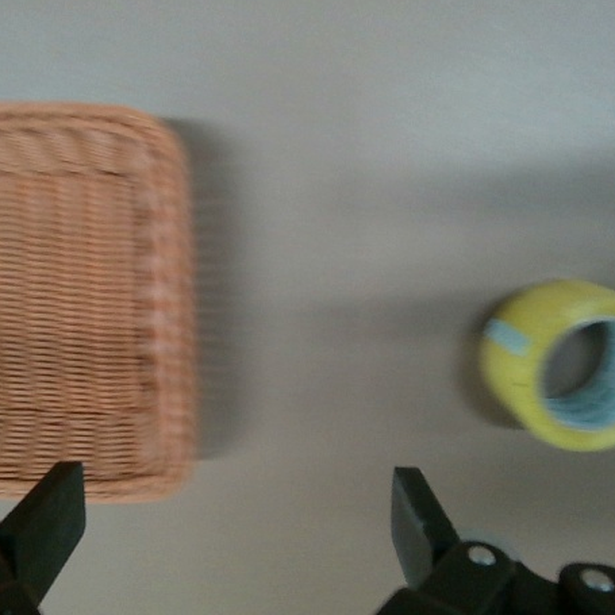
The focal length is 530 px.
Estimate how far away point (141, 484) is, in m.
0.335
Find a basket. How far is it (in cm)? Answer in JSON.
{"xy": [16, 323], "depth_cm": 36.4}
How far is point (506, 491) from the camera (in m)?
0.401
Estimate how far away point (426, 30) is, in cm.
32.7
